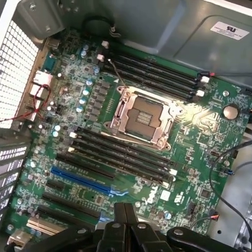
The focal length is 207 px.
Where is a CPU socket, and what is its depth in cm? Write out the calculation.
Pixel: (143, 117)
Endpoints: (117, 109), (170, 127)
Apparent size = √((170 − 117)² + (127 − 109)²) = 56 px
True size ≈ 8.1 cm
Distance = focal length × true size / apparent size = 207 × 8.1 / 56 = 29.9 cm
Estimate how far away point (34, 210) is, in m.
0.304
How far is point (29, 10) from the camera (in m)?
0.197
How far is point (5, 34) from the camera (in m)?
0.171
